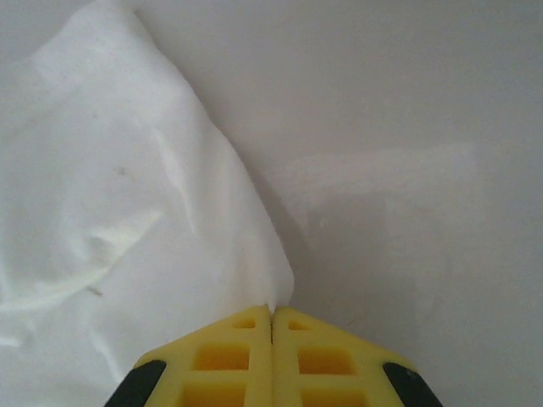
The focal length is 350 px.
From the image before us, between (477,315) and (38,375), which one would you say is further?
(38,375)

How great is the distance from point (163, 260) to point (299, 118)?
7.4cm

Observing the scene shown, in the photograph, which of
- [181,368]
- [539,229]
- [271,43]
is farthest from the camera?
[271,43]

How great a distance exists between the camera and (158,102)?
131mm

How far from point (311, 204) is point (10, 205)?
4.97 inches

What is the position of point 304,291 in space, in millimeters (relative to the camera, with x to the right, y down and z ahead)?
(12, 32, 125)

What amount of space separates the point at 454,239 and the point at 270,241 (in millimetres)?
62

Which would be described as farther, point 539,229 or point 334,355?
point 539,229

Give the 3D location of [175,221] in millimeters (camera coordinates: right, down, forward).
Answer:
(-36, 7, 130)

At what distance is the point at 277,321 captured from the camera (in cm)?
8.1

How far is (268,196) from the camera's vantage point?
5.09 inches

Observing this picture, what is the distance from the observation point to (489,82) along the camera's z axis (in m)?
0.12

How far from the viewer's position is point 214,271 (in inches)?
4.88

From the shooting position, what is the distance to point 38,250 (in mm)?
140

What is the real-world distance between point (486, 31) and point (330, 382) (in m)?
0.12

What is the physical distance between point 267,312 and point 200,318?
0.05 metres

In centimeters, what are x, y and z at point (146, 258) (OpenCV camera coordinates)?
(-4.8, 2.1, 13.2)

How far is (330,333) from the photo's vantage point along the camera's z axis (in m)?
0.07

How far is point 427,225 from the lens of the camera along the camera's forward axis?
0.12 meters

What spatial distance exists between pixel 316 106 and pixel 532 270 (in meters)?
0.09

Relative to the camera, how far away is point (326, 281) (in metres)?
0.12

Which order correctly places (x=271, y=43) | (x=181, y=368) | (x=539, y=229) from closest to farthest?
(x=181, y=368) → (x=539, y=229) → (x=271, y=43)

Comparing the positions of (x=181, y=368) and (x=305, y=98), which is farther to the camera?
(x=305, y=98)
